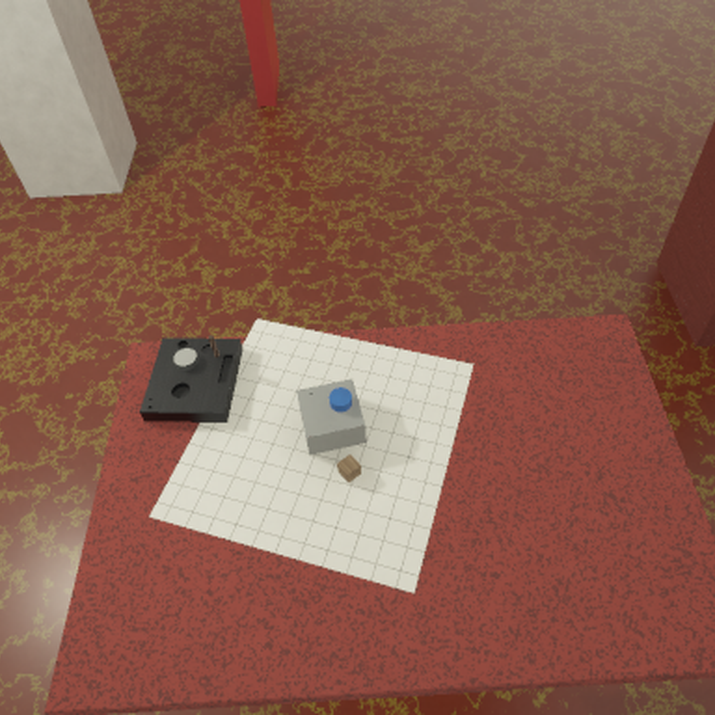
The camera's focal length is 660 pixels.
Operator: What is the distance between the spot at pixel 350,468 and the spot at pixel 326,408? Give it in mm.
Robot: 104mm
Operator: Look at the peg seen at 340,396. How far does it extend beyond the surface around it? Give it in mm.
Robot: 17mm
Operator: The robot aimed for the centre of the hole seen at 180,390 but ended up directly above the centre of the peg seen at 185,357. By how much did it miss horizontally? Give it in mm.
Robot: 61mm
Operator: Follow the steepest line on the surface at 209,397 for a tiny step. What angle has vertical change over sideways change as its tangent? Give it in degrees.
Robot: 0°
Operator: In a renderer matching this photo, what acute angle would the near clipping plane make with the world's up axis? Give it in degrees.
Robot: 51°
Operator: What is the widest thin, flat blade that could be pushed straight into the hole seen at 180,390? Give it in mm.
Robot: 32mm
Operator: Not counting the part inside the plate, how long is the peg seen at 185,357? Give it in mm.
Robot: 14mm
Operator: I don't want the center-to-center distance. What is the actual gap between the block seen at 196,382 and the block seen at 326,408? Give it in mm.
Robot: 118mm
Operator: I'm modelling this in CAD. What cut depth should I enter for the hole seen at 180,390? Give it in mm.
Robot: 11mm
